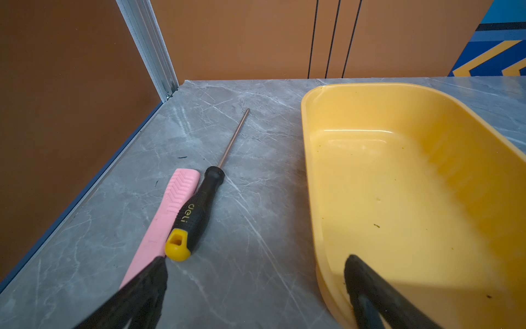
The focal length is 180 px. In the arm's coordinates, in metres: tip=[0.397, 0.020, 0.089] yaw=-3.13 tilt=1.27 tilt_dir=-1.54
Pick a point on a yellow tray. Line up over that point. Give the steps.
Yellow tray: at (417, 176)
Spot straight below the gripper: (260, 302)
Offset right in the picture ≈ 0.181 m
Offset up in the picture ≈ 0.105 m
Picture right, in the arm's axes = (cos(yaw), sin(yaw)) = (cos(-3.13), sin(-3.13)) = (-1.000, -0.012)
Picture up, in the arm's axes = (-sin(yaw), cos(yaw)) = (0.012, -1.000)
Move = offset right × picture right + offset up × picture up = 0.181 × (-1.000, -0.012) + 0.105 × (0.012, -1.000) = (-0.180, -0.107) m
Goal = tip + move = (0.397, 0.020) + (-0.180, -0.107) = (0.217, -0.087) m
Length of the move = √((-0.180)² + (-0.107)²) = 0.209 m
Lined up to begin with (within 0.02 m)? 0.209 ≥ 0.02, so no
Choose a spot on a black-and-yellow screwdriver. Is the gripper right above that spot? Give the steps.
Black-and-yellow screwdriver: at (192, 218)
Spot straight below the gripper: (260, 302)
Offset right in the picture ≈ -0.060 m
Offset up in the picture ≈ 0.056 m
Picture right, in the arm's axes = (cos(yaw), sin(yaw)) = (cos(-3.13), sin(-3.13)) = (-1.000, -0.012)
Picture up, in the arm's axes = (-sin(yaw), cos(yaw)) = (0.012, -1.000)
Move = offset right × picture right + offset up × picture up = -0.060 × (-1.000, -0.012) + 0.056 × (0.012, -1.000) = (0.061, -0.055) m
Goal = tip + move = (0.397, 0.020) + (0.061, -0.055) = (0.458, -0.035) m
Length of the move = √(0.061² + (-0.055)²) = 0.082 m
Lined up (within 0.02 m)? 0.082 ≥ 0.02, so no
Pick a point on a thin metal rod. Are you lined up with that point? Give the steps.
Thin metal rod: at (236, 133)
Spot straight below the gripper: (260, 302)
Offset right in the picture ≈ -0.032 m
Offset up in the picture ≈ 0.199 m
Picture right, in the arm's axes = (cos(yaw), sin(yaw)) = (cos(-3.13), sin(-3.13)) = (-1.000, -0.012)
Picture up, in the arm's axes = (-sin(yaw), cos(yaw)) = (0.012, -1.000)
Move = offset right × picture right + offset up × picture up = -0.032 × (-1.000, -0.012) + 0.199 × (0.012, -1.000) = (0.034, -0.199) m
Goal = tip + move = (0.397, 0.020) + (0.034, -0.199) = (0.431, -0.179) m
Length of the move = √(0.034² + (-0.199)²) = 0.202 m
Lined up (within 0.02 m)? 0.202 ≥ 0.02, so no
